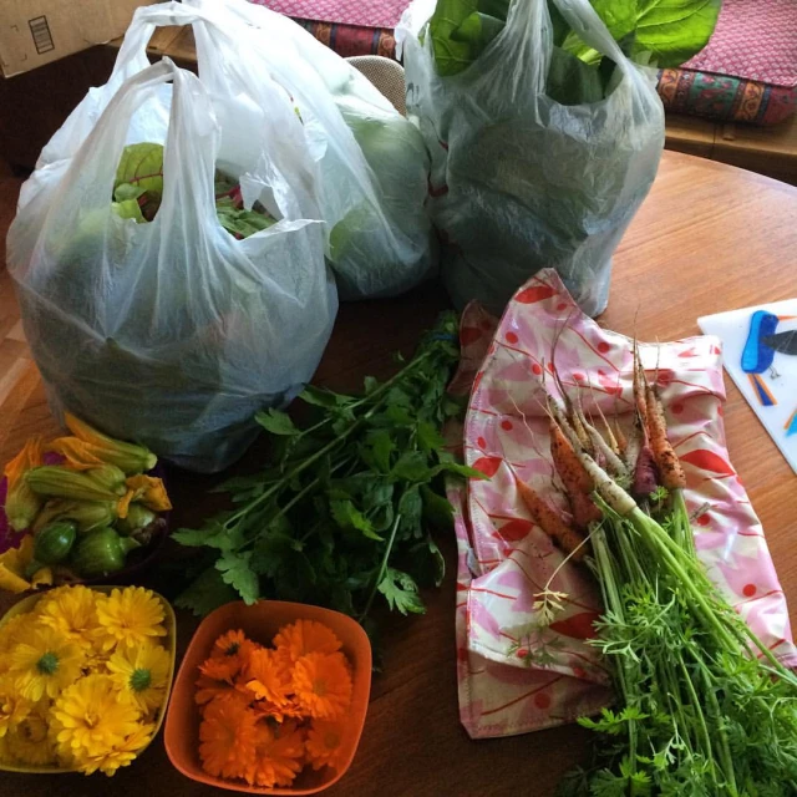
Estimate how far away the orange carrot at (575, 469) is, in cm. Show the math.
Edge pixels: (552, 419), (590, 525)
Actual size ~ 10.0 cm
Size in the image = sqrt((590 - 552)**2 + (525 - 419)**2) = 113 px
Focal length ~ 740 px
Depth = focal length * actual size / size in the image = 740 * 10.0 / 113 = 65.5 cm
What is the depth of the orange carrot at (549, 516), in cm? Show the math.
Edge pixels: (516, 483), (584, 555)
Actual size ~ 8.6 cm
Size in the image = sqrt((584 - 516)**2 + (555 - 483)**2) = 99 px
Depth = focal length * actual size / size in the image = 740 * 8.6 / 99 = 64.3 cm
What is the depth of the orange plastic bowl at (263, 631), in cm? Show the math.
Edge pixels: (169, 699), (369, 699)
Actual size ~ 14.1 cm
Size in the image = 369 - 169 = 200 px
Depth = focal length * actual size / size in the image = 740 * 14.1 / 200 = 52.2 cm
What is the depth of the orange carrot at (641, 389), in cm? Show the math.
Edge pixels: (633, 340), (646, 437)
Actual size ~ 9.4 cm
Size in the image = sqrt((646 - 633)**2 + (437 - 340)**2) = 98 px
Depth = focal length * actual size / size in the image = 740 * 9.4 / 98 = 71.0 cm
